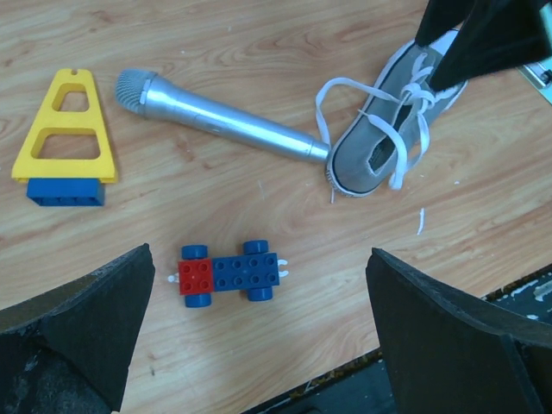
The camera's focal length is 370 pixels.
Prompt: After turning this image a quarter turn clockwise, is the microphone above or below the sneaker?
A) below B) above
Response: B

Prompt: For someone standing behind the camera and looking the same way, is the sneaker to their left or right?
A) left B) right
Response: B

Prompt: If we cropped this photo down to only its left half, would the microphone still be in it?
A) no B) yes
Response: B

